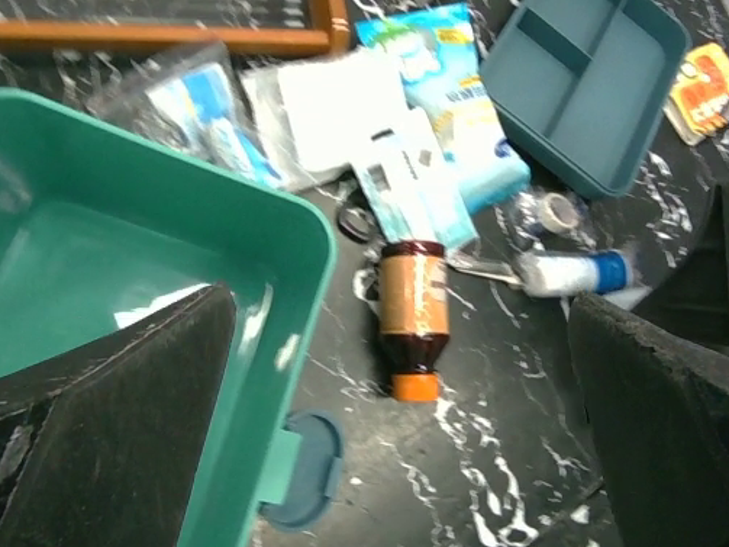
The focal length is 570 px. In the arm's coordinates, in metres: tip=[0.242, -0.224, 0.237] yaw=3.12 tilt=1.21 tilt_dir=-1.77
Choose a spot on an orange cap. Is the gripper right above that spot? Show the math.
Orange cap: at (409, 386)
Going straight down, the gripper lands at: (298, 340)
Gap right in the image ≈ 0.090 m
Gap up in the image ≈ -0.014 m
Image right, in the arm's axes = (cos(yaw), sin(yaw)) = (cos(3.12), sin(3.12)) = (-1.000, 0.022)
Image up, in the arm's axes = (-sin(yaw), cos(yaw)) = (-0.022, -1.000)
Move = gap right × image right + gap up × image up = 0.090 × (-1.000, 0.022) + (-0.014) × (-0.022, -1.000) = (-0.090, 0.016) m
New position = tip + move = (0.242, -0.224) + (-0.090, 0.016) = (0.152, -0.208) m
Length of the move = √((-0.090)² + 0.016²) = 0.091 m
Lined up (within 0.02 m)? 0.091 ≥ 0.02, so no
